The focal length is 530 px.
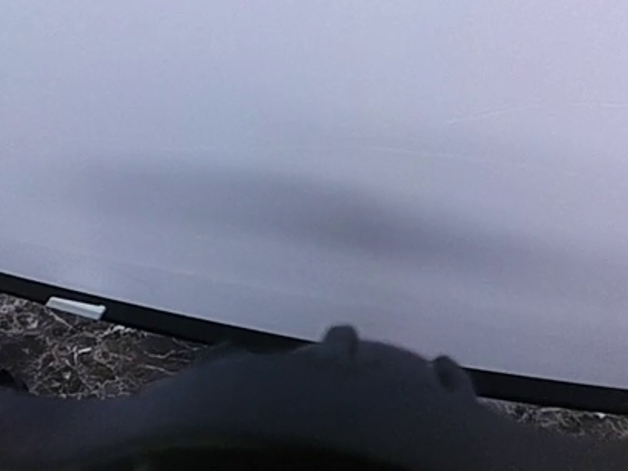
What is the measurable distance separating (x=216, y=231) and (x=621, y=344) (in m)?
0.300

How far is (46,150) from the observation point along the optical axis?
348mm

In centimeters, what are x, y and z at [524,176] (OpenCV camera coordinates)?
(11.6, -3.4, 27.6)

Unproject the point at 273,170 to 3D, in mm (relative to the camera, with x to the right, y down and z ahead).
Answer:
(-24, -39, 315)

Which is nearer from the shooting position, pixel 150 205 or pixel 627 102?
pixel 627 102

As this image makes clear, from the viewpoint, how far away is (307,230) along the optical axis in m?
0.337

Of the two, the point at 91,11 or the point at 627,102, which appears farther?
the point at 91,11

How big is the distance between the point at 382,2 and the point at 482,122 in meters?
0.081

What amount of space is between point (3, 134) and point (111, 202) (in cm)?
10.4

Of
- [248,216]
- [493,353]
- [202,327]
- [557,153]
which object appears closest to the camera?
[557,153]

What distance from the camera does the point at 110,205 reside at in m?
0.367

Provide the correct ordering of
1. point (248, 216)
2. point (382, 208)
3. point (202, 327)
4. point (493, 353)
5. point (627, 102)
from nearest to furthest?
point (627, 102)
point (382, 208)
point (248, 216)
point (493, 353)
point (202, 327)

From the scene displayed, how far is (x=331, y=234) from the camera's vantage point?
1.096 ft

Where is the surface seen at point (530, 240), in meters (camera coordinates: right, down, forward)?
(0.130, 0.002, 0.300)

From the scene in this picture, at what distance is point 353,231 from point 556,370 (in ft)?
0.627

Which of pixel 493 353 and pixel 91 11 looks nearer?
pixel 91 11

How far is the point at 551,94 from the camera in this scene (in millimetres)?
243

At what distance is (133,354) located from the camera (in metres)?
0.376

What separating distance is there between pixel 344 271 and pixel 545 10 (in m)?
0.207

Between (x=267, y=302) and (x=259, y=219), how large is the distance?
76mm

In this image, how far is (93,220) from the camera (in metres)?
0.382

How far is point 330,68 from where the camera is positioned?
0.873ft

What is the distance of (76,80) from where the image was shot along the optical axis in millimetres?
306
